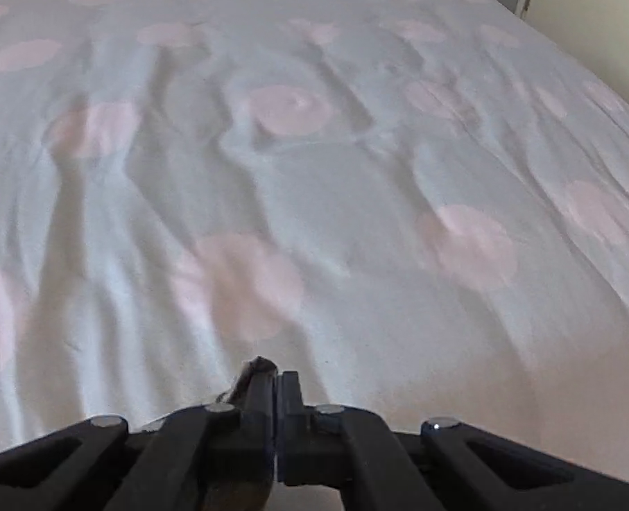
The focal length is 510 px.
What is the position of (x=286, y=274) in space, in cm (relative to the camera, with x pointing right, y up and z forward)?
(-1.5, -1.1, 29.3)

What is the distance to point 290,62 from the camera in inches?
18.63

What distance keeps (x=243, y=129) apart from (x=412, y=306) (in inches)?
7.35

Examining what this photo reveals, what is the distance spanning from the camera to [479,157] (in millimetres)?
414

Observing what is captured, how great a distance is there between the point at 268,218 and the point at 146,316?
10.1 cm

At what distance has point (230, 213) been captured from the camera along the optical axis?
319 millimetres

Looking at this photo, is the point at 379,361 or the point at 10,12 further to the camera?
the point at 10,12

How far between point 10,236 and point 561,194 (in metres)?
0.40

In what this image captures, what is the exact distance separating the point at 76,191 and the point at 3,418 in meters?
0.16

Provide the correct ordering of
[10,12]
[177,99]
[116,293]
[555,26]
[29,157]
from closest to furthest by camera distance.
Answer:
[116,293] → [29,157] → [177,99] → [10,12] → [555,26]

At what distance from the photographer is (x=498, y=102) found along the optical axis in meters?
0.49

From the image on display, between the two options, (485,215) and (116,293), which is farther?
(485,215)

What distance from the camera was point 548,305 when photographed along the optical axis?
0.31m

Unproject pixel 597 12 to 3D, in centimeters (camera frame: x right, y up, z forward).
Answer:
(94.9, 80.4, 143.2)

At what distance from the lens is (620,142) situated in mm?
488

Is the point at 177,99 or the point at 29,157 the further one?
the point at 177,99

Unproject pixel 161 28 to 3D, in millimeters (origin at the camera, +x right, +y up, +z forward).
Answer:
(-154, 235, 492)

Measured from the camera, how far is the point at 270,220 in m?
0.32

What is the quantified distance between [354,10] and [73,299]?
0.52m

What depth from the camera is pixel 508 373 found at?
10.78 inches

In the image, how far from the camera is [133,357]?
240 mm

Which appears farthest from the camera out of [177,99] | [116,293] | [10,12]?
[10,12]

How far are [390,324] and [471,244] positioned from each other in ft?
0.31
